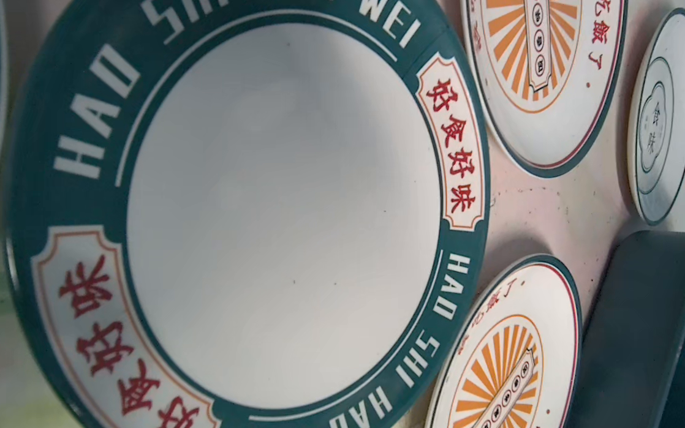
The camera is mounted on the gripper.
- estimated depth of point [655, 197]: 391 millimetres
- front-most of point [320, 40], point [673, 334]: point [320, 40]
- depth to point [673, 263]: 305 millimetres
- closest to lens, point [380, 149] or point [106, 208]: point [106, 208]
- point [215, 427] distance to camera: 137 millimetres
